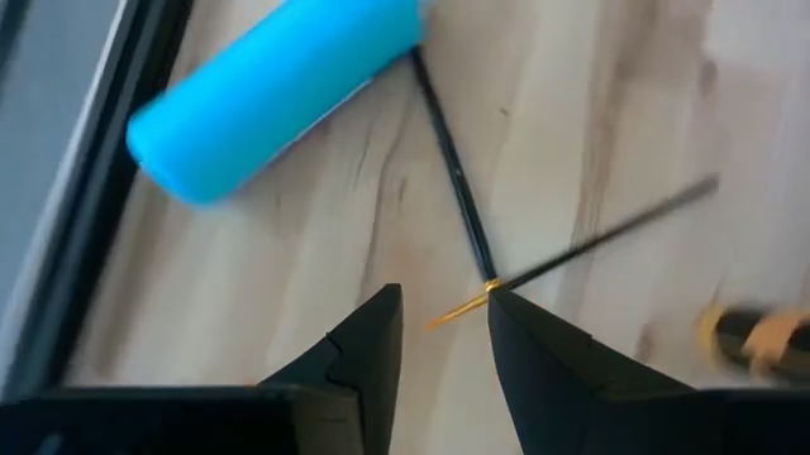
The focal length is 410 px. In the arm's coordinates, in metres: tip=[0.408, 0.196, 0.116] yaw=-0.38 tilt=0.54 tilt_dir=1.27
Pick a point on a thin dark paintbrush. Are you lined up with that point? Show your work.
Thin dark paintbrush: pixel (706, 185)
Spot straight below the gripper: (439, 306)
Error right in the image ≈ 0.137 m
Error up in the image ≈ 0.060 m
Image right, in the arm's axes = (cos(yaw), sin(yaw)) = (cos(-0.38), sin(-0.38)) = (0.929, -0.371)
Image up, in the arm's axes = (-sin(yaw), cos(yaw)) = (0.371, 0.929)
Move = error right × image right + error up × image up = 0.137 × (0.929, -0.371) + 0.060 × (0.371, 0.929) = (0.150, 0.005) m
Goal = tip + move = (0.408, 0.196) + (0.150, 0.005) = (0.558, 0.201) m
Length of the move = √(0.150² + 0.005²) = 0.150 m
Lined up (within 0.02 m)? 0.150 ≥ 0.02, so no
